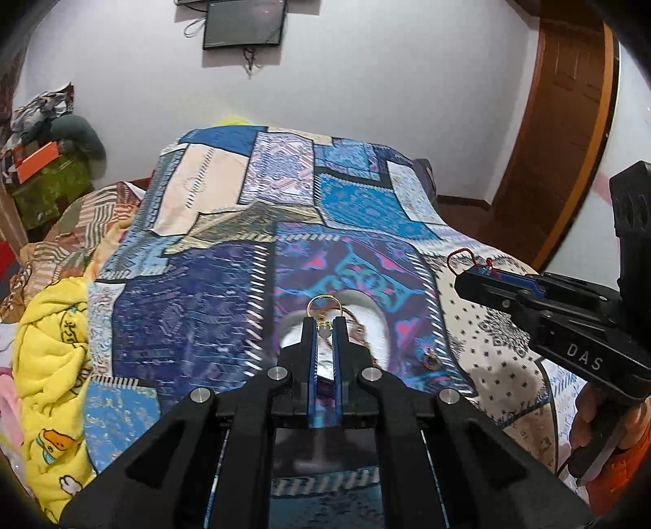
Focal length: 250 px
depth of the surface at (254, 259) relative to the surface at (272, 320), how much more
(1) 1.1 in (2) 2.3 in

(2) 2.3 in

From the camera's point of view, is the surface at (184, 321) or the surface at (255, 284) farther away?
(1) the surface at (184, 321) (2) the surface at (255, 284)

(2) the surface at (255, 284)

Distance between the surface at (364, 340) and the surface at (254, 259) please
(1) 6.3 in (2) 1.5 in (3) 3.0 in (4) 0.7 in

(1) 6.3 in

